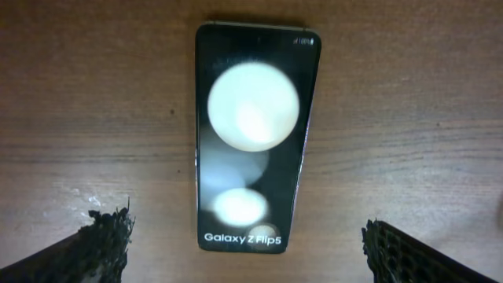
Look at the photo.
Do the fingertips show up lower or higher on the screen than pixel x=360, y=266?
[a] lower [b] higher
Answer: [b]
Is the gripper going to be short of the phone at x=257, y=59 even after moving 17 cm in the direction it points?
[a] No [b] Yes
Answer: [a]
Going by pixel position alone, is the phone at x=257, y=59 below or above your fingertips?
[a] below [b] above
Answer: [b]
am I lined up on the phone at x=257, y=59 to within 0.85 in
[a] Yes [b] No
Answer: [b]
